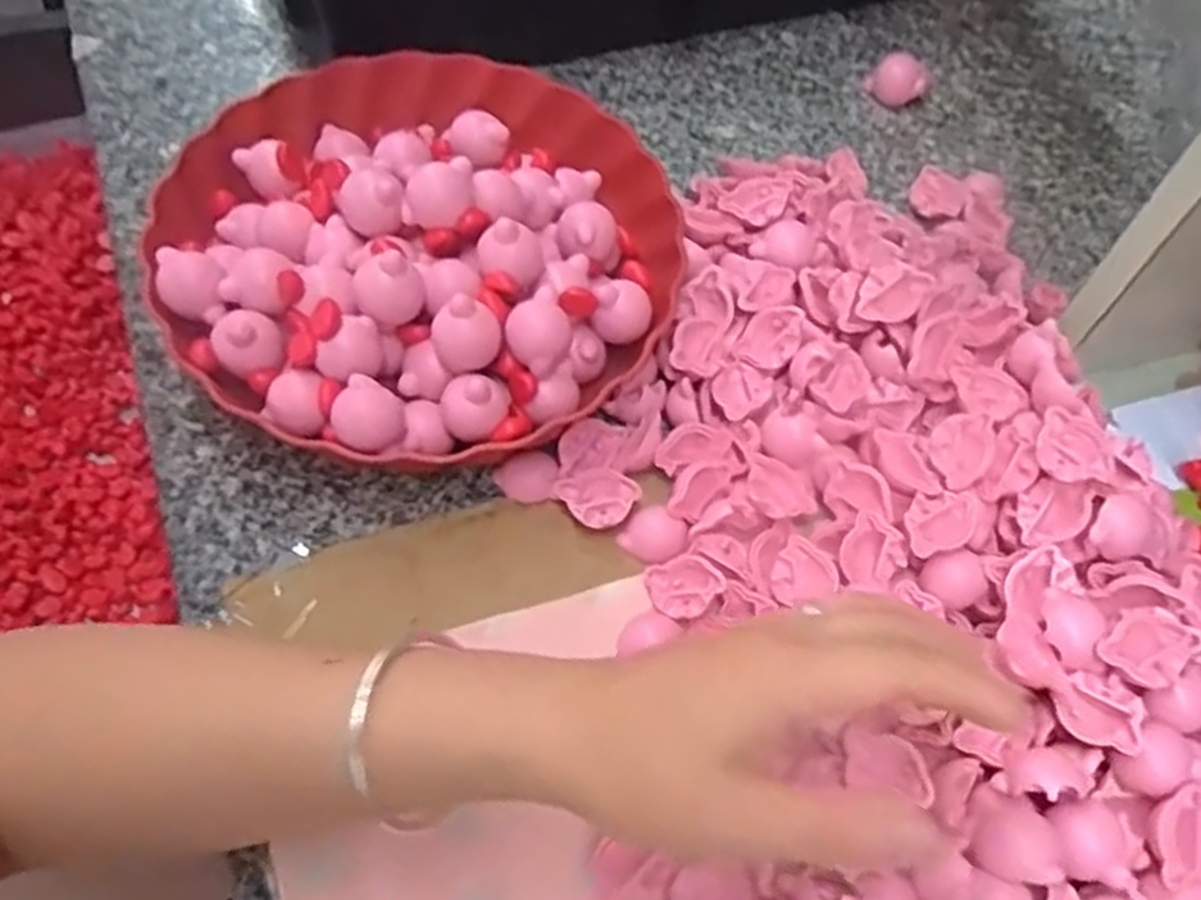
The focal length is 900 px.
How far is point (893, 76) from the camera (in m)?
0.55
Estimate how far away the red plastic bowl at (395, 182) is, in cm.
42.7
